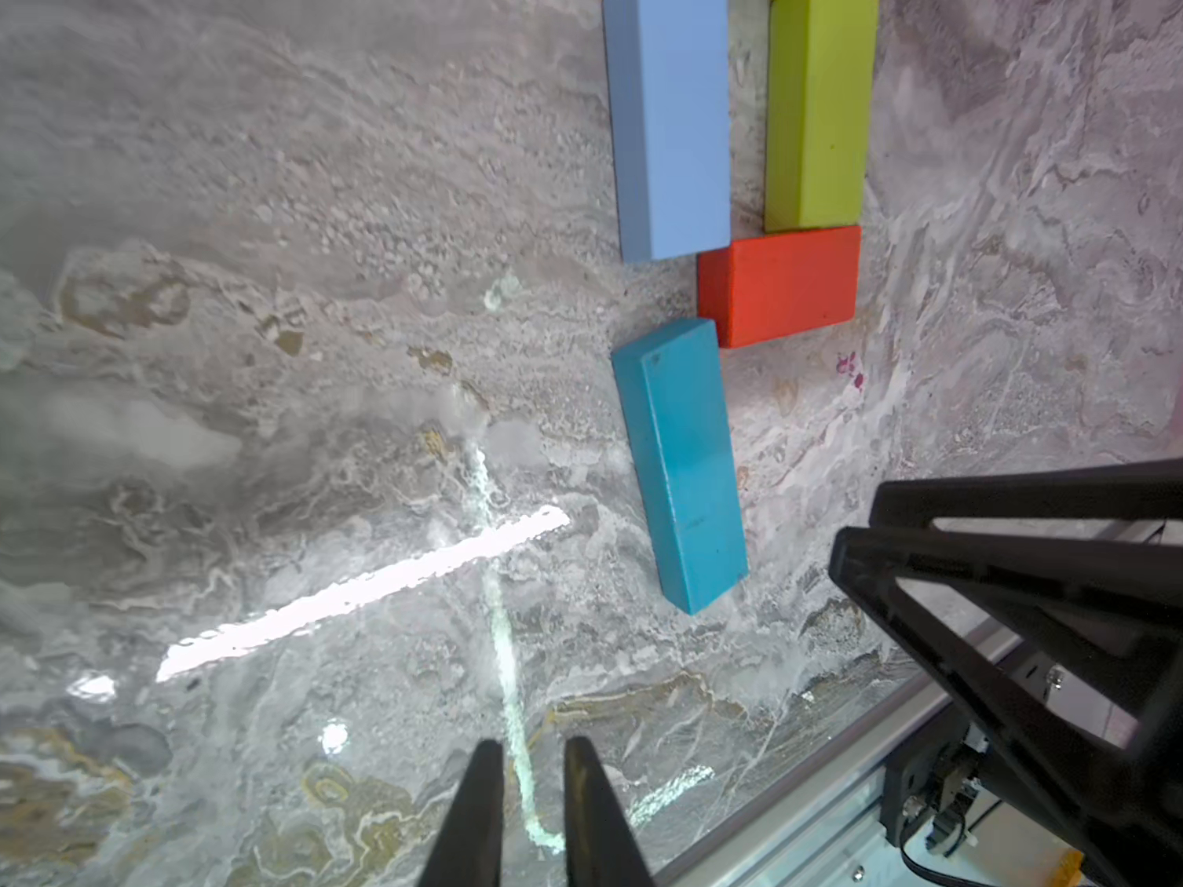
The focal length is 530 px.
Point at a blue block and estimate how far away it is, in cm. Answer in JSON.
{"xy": [669, 377], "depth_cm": 15.4}
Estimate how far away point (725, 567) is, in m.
0.186
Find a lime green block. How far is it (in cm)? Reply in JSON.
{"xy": [820, 31], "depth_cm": 15.0}
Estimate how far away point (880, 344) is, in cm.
22.1
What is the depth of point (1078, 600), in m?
0.101
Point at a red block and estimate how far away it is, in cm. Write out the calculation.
Location: (779, 282)
Opposite edges: (772, 234), (790, 334)
Size in pixels = sqrt((790 - 772)**2 + (334 - 234)**2) = 102 px
Physical size ~ 3.0 cm
Depth = focal length * physical size / size in pixels = 530 * 3.0 / 102 = 15.6 cm
